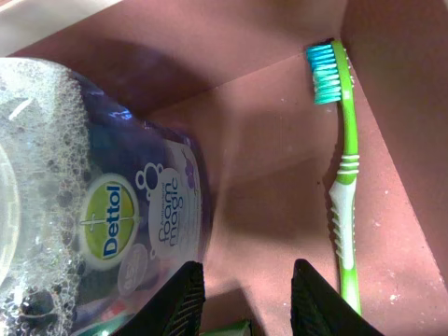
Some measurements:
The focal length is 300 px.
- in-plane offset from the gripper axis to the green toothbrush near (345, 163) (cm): right by 5, up by 1
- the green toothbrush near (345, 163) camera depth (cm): 14
